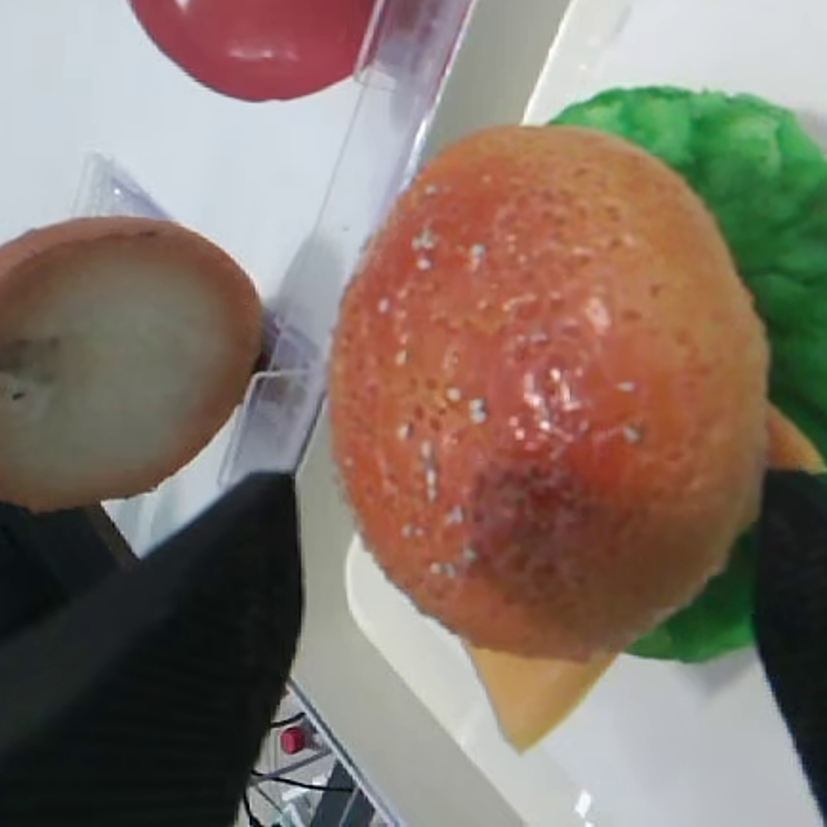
**To line the tool tip up with the bun dome at 544,391, do you move up or down in the image?**
up

**Could you estimate how far the bun dome at 544,391 is from the camera?**
approx. 0.123 m

